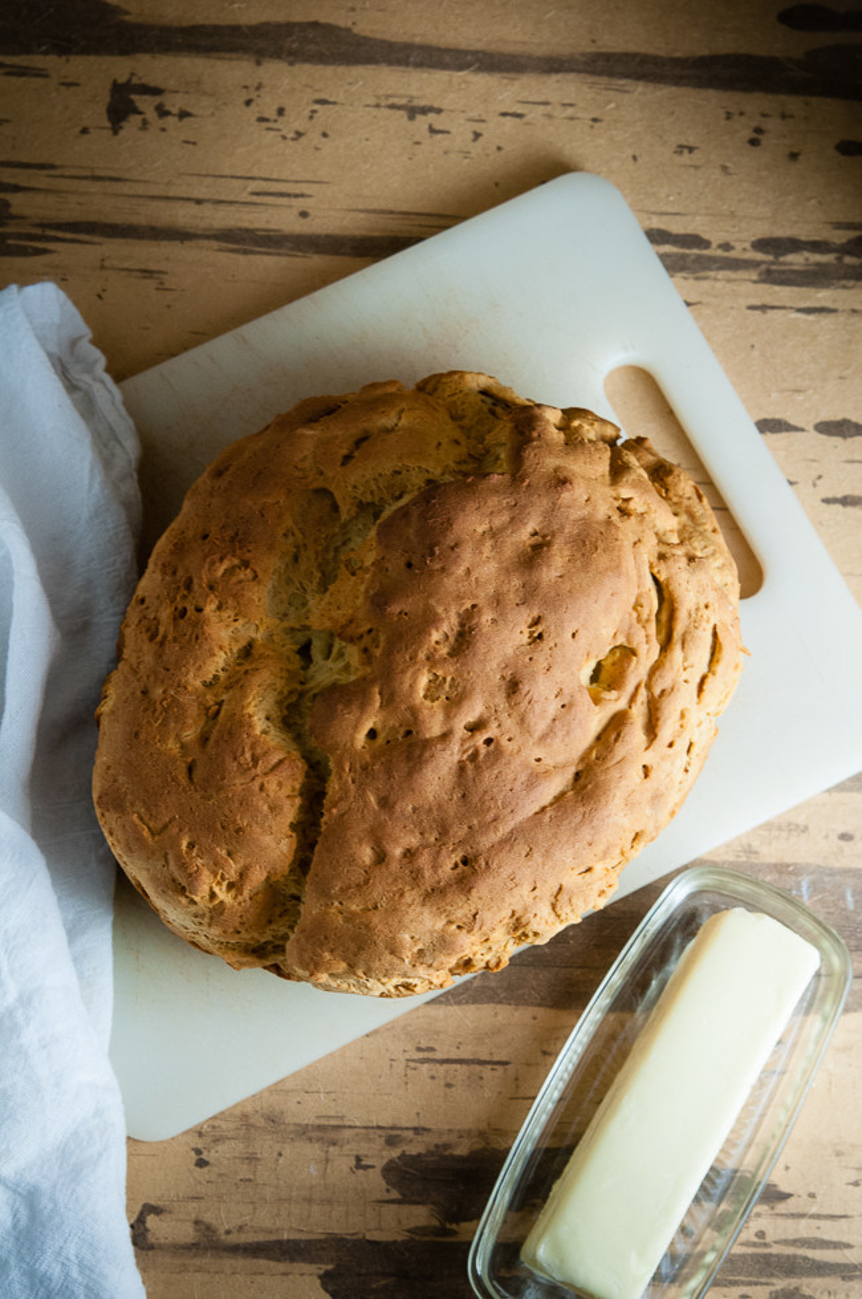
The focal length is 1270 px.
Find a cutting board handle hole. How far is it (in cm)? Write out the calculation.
Position in the image: (679, 450)
Endpoints: (618, 365), (761, 585)
Size in pixels = sqrt((761 - 618)^2 + (585 - 365)^2) = 262 px
Physical size: about 9.1 cm
Depth = focal length * physical size / size in pixels = 1270 * 9.1 / 262 = 44.1 cm
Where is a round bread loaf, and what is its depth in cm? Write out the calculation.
Position in the image: (413, 685)
Endpoints: (142, 892), (678, 473)
Size in pixels = sqrt((678 - 142)^2 + (892 - 473)^2) = 680 px
Physical size: about 18.2 cm
Depth = focal length * physical size / size in pixels = 1270 * 18.2 / 680 = 34.0 cm
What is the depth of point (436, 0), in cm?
44.7
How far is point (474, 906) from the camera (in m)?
0.332
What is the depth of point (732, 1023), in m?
0.405
